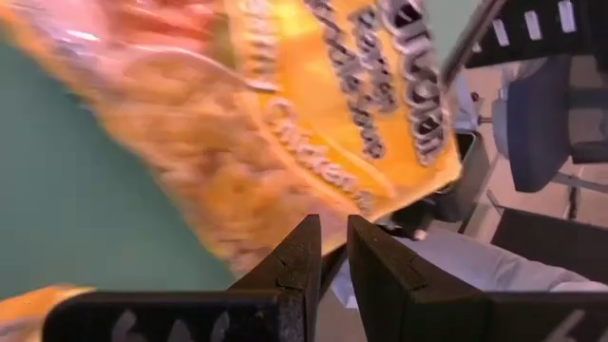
1. Is it the yellow packet seen at (313, 123) or pixel (397, 324) that's closer to the camera?
Comparing how far the yellow packet seen at (313, 123) and pixel (397, 324) are from the camera, the nearer is pixel (397, 324).
2. Please identify which of pixel (24, 58) and pixel (100, 316) is nearest the camera.
Out of pixel (24, 58) and pixel (100, 316), closest to the camera is pixel (100, 316).
3. is pixel (337, 219) further away than 0.07 metres from cam
(yes/no)
yes
4. Tell me the distance from the viewpoint to pixel (97, 38).
Pixel (97, 38) lies at roughly 0.090 metres from the camera.
5. depth of pixel (31, 322)
The camera's distance to pixel (31, 322) comes out to 0.095 metres.
6. Let me know the depth of pixel (321, 85).
Measured from the camera, pixel (321, 85) is 0.117 metres away.
